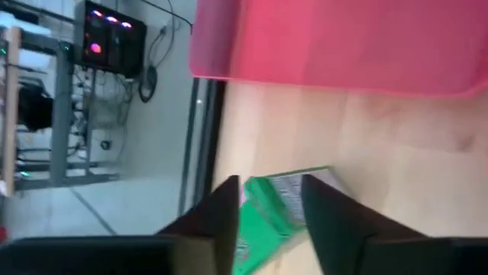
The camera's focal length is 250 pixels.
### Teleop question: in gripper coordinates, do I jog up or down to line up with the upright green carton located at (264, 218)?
down

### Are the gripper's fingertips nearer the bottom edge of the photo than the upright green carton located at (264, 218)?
no

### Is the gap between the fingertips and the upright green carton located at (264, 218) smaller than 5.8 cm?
yes

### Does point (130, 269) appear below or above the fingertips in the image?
below

